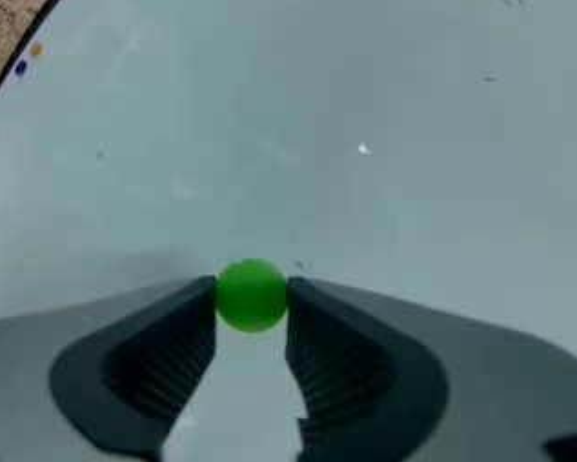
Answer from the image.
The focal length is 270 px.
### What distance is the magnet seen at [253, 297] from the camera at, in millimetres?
116 mm

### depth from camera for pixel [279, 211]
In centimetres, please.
16.7 cm

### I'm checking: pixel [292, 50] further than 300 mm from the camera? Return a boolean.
false

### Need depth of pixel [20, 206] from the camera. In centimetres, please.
23.3 cm

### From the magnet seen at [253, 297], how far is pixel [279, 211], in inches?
2.5 in

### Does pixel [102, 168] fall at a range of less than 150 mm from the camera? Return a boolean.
false

